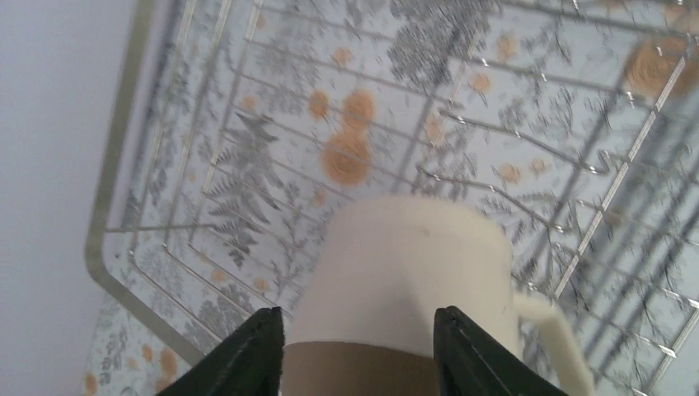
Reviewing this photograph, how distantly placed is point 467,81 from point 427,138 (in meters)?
0.050

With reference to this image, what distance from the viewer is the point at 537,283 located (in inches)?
9.71

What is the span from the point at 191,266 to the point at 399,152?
267 mm

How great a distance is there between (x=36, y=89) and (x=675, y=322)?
52.0cm

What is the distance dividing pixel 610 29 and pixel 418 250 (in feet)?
0.689

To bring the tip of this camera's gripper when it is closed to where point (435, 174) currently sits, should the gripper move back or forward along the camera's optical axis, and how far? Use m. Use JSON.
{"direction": "forward", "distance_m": 0.179}

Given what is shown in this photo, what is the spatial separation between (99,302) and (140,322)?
8.4 centimetres

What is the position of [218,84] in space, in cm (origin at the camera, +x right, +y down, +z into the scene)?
(-13.7, -11.6, 36.7)

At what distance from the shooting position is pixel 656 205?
216 millimetres

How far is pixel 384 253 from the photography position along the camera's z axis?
0.129 meters

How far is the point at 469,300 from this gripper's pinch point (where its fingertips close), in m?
0.046

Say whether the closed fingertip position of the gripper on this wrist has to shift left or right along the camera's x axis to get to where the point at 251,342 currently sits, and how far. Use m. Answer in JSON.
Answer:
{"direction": "left", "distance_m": 0.022}

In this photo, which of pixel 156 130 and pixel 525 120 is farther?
pixel 156 130

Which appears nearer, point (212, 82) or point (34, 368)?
point (212, 82)

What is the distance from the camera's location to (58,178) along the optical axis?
364 mm

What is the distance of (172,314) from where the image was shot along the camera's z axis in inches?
16.27

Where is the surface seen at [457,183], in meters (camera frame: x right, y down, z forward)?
(0.080, -0.010, 0.268)

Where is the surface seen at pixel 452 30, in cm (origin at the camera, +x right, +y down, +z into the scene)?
(7.6, -12.4, 26.5)

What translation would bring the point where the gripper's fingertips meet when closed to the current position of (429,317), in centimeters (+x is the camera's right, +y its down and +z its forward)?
(2.3, 0.4, 1.8)

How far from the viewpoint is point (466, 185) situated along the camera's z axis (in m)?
0.265

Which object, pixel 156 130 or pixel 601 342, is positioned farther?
pixel 156 130

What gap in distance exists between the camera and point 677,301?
214 mm

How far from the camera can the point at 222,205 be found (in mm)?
371

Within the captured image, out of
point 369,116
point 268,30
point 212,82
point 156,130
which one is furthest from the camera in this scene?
point 156,130

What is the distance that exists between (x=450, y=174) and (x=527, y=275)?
90 millimetres

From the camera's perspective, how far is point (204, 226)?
384mm

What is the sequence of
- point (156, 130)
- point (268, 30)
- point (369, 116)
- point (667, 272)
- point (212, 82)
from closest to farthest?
point (667, 272), point (369, 116), point (268, 30), point (212, 82), point (156, 130)
